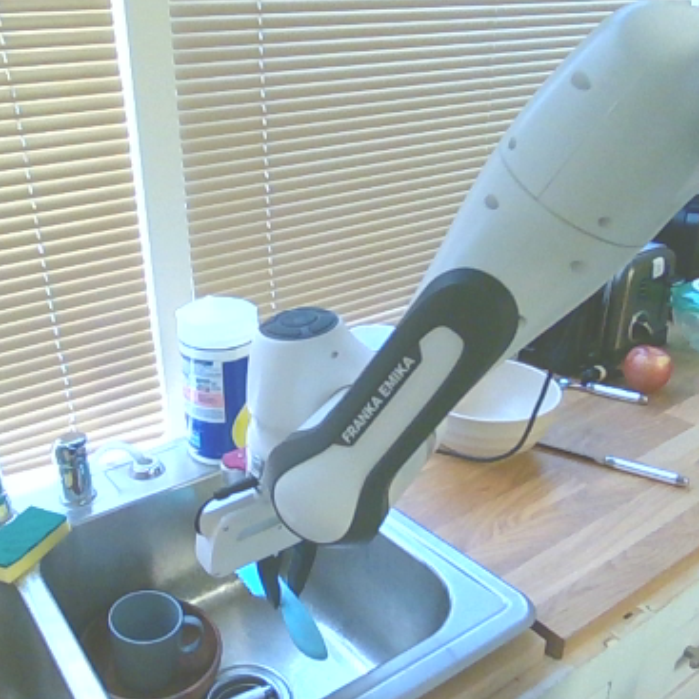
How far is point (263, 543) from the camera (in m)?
0.74
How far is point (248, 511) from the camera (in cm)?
70.7
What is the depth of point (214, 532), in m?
0.70
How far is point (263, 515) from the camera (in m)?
0.72
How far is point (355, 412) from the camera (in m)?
0.52
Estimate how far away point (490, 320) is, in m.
0.45
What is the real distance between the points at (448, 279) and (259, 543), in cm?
37.4
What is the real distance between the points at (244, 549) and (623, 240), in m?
0.44
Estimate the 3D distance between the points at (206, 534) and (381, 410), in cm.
27.8
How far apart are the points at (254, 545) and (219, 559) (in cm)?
3.9
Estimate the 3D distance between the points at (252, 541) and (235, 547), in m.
0.02
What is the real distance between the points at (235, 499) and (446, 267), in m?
0.33
